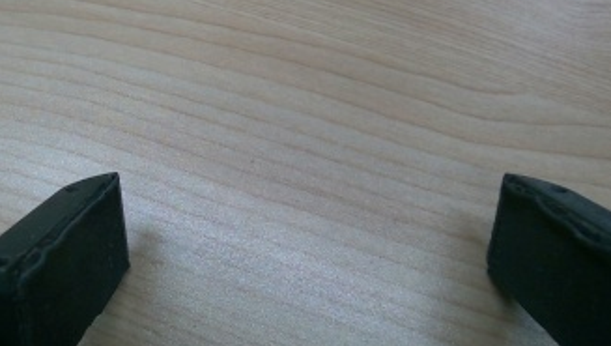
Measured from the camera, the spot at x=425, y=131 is 118 millimeters away.
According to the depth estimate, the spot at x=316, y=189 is 107 millimeters from the camera.
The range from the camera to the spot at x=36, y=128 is 109 millimeters.
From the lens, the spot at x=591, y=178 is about 115 millimeters away.
